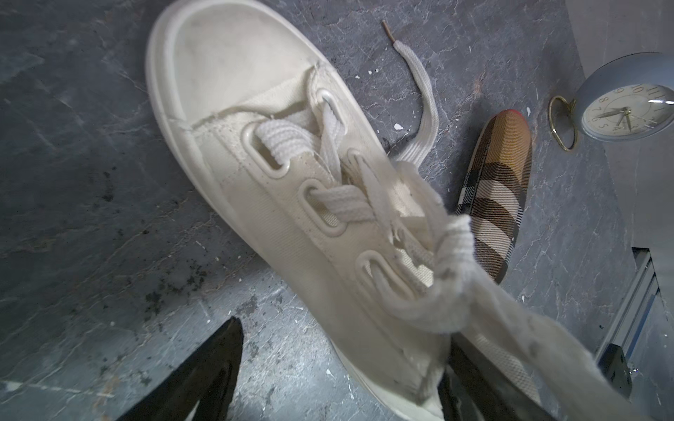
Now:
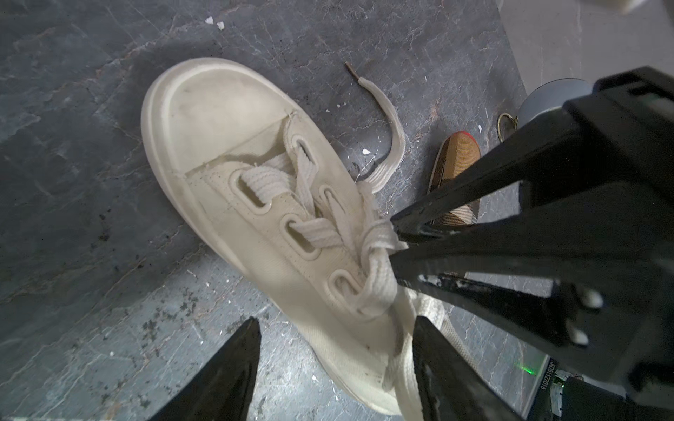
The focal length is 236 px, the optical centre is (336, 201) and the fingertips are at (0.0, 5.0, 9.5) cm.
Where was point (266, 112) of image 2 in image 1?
[288, 58]
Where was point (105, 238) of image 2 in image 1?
[108, 198]
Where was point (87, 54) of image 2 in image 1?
out of view
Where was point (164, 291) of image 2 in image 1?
[170, 261]
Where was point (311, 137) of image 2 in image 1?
[339, 95]
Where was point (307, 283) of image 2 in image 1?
[328, 264]
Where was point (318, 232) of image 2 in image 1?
[345, 202]
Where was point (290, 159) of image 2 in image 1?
[315, 116]
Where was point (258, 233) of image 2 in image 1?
[272, 200]
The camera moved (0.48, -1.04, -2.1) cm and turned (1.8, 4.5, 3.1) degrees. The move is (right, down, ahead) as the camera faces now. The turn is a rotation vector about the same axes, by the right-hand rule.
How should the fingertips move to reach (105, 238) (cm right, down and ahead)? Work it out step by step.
Same point in image 1: (108, 198)
Lens distortion: small
Corrected for the turn = (108, 198) rotated by (-1.8, -4.5, -3.1) degrees = (69, 219)
Disparity in x = 69 - 105 = -36 px
Pixels from centre = 69 - 336 = -267 px
Depth = (focal length * move right - pixels from centre * move ahead) / disparity = (236 * 0.48 - (-267) * (-2.1)) / (-36) = (113.28 - 560.7) / (-36) = -447.42 / (-36) = 12.4 cm
Right of the camera = (x - centre x) * depth / focal length = (105 - 336) * 12.4 / 236 = -12.1 cm
Down from the camera = (y - centre y) * depth / focal length = (238 - 201) * 12.4 / 236 = 1.9 cm
Offset = (right, down, depth) - fingertips = (-12.1, 1.9, 12.4) - (0.0, 5.0, 9.5) = (-12.1, -3.1, 2.9) cm
Between the fingers? no
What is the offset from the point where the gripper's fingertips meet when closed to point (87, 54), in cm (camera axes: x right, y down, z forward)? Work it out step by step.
Same point in image 1: out of view, so can't triangulate
Estimated depth ~ 13.2 cm
Right of the camera ~ -14.0 cm
Down from the camera ~ -7.7 cm
Offset = (right, down, depth) - fingertips = (-14.0, -7.7, 13.2) - (0.0, 5.0, 9.5) = (-14.0, -12.7, 3.7) cm
Between the fingers? no
